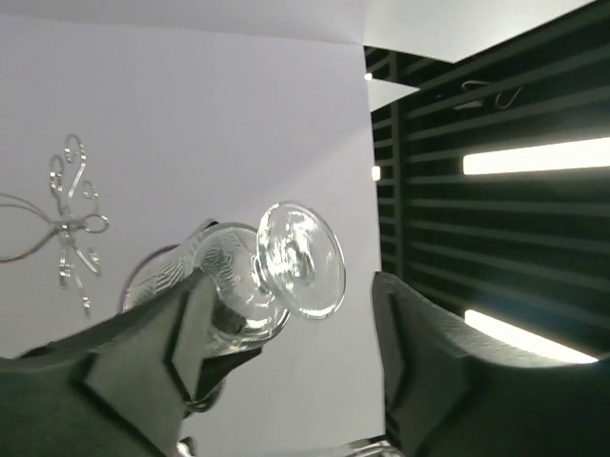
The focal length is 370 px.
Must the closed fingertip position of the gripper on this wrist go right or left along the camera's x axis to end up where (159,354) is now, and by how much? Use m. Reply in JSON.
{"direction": "left", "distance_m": 0.031}

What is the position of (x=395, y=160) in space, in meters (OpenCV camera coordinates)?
(0.620, -0.519, 2.667)

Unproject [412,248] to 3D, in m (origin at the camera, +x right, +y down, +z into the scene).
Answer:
(0.742, 0.113, 2.664)

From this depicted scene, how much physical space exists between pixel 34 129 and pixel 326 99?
0.605 meters

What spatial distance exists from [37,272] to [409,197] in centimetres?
232.5

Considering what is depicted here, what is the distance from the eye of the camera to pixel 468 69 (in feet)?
6.747

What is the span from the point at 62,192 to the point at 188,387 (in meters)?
0.761

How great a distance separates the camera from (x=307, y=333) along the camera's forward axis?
89.0 centimetres

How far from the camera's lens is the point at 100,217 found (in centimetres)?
74.6

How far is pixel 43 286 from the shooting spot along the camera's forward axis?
0.719 meters

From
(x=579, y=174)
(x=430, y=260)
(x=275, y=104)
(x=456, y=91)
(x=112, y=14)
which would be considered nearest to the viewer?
(x=112, y=14)

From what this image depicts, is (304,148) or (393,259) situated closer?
(304,148)

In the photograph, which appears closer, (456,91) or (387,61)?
(456,91)

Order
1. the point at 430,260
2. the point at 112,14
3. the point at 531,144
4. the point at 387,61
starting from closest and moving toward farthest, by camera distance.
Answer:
the point at 112,14, the point at 531,144, the point at 430,260, the point at 387,61

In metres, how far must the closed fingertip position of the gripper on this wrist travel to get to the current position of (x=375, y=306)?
0.034

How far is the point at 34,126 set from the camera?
27.57 inches

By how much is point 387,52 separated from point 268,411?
2.658m

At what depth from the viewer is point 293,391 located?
88.5cm

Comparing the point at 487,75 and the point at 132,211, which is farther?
the point at 487,75

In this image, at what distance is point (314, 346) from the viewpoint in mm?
897

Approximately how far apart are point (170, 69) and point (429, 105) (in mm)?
1988

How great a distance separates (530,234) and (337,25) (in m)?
1.485

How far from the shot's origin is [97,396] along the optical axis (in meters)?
0.067

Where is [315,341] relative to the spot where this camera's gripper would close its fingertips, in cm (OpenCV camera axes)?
(2.3, 24.1, 74.8)

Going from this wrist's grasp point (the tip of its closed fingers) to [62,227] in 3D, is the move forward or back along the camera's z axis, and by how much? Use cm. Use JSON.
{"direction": "forward", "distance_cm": 37.8}

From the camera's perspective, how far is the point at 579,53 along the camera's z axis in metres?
1.549

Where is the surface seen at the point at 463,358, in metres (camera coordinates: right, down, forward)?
(0.027, 0.022, 0.066)
